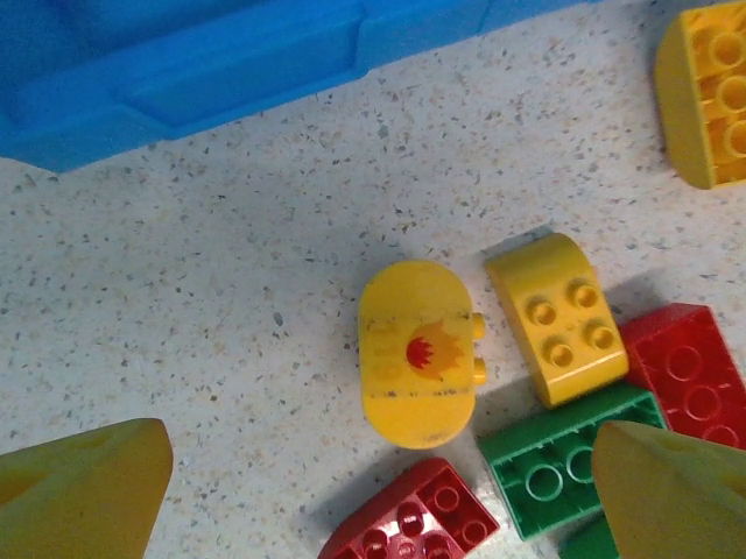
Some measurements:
Input: Compared with panning left, does panning the camera right carry more or less chance of the green brick near (537, 459) blocking the middle of the view? Answer in JSON.
Output: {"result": "more"}
Input: Which direction should the green brick near (537, 459) be nudged, right or left, to bring it sideways toward the rounded yellow lego near (421, 372) in the picture? Answer in JSON.
Output: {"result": "left"}
Input: Which way in the image should the yellow brick near (544, 282) be dragged so it ends up nearer the rounded yellow lego near (421, 372), right or left? Answer in JSON.
Output: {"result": "left"}
